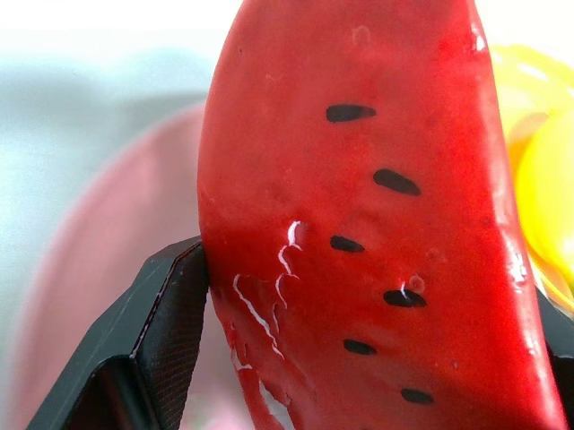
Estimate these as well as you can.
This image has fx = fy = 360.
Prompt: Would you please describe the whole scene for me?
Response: A glossy red toy slice of watermelon with dark seed marks fills much of the close-up view, with black gripper fingers on either side. Behind it are a blurry pink round object and something bright yellow at the right, on a pale surface.

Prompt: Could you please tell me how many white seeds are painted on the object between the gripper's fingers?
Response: The seed marks are black, not white.

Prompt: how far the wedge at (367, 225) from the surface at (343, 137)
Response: Roughly 1.6 centimetres.

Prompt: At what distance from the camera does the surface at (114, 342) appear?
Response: Roughly 6.0 centimetres.

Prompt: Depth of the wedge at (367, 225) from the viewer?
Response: Roughly 6.1 centimetres.

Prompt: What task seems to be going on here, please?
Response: Picking up or placing toy food.

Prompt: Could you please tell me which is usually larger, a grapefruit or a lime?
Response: A grapefruit.

